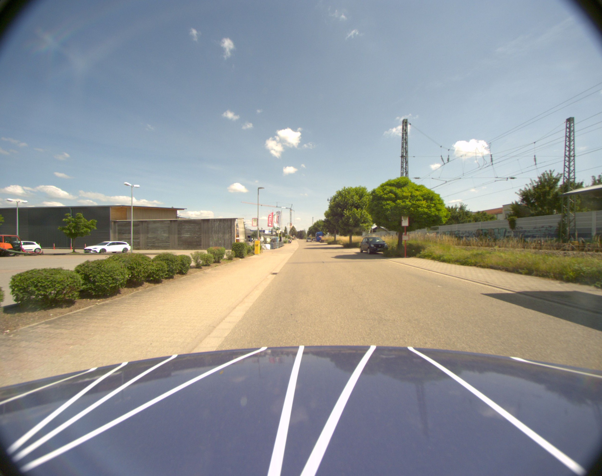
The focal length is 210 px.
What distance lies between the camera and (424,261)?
13399mm

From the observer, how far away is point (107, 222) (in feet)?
117

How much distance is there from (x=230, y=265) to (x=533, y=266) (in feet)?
45.2

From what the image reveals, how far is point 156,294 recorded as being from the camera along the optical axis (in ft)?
20.0

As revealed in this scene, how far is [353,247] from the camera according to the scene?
105ft

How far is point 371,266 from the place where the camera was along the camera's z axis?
39.7ft

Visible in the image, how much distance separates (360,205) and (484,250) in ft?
63.4

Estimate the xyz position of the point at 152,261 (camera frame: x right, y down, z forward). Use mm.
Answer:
(-5099, 727, 7223)

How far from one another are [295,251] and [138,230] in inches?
1068

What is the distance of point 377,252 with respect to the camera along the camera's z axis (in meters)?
17.0

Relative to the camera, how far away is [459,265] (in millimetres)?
10657

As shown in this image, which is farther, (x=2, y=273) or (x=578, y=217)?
(x=578, y=217)

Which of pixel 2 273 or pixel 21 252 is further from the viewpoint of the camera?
pixel 21 252

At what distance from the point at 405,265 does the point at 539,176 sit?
30.2m

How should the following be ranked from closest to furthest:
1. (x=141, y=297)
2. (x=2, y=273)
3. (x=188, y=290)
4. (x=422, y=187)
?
(x=141, y=297) < (x=188, y=290) < (x=2, y=273) < (x=422, y=187)

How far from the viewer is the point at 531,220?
25.1 meters

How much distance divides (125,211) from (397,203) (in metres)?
45.2

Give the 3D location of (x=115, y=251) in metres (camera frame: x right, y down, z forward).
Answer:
(-22.81, 1.36, 25.84)

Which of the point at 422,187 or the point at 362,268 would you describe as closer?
the point at 362,268

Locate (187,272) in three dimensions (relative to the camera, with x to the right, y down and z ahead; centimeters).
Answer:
(-452, 124, 829)

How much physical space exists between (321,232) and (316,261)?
62.8m

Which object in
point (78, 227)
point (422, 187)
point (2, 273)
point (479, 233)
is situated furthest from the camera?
point (479, 233)

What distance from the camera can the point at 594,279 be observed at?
5966 mm
